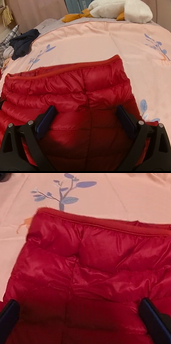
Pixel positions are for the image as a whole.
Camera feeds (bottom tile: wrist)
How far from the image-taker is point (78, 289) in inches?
4.63

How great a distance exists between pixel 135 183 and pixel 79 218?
1.164 ft

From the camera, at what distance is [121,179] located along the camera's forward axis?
1.287 feet

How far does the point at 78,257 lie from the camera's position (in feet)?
0.429

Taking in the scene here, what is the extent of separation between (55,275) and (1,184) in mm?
382

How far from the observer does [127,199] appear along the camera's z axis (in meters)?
0.322

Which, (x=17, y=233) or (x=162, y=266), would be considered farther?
(x=17, y=233)

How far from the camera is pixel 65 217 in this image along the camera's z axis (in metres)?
0.134

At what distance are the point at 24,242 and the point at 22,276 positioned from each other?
11.3cm

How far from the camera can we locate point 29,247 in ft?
0.400

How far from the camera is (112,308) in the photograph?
0.364 feet

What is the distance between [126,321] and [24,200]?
30.5 centimetres

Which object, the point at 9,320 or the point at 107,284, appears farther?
the point at 107,284

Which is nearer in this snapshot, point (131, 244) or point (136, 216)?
point (131, 244)

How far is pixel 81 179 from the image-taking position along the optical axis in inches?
14.40

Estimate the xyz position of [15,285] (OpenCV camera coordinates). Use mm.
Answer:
(-60, 23, 114)

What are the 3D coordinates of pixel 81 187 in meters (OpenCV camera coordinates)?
(-0.008, -0.177, 0.334)
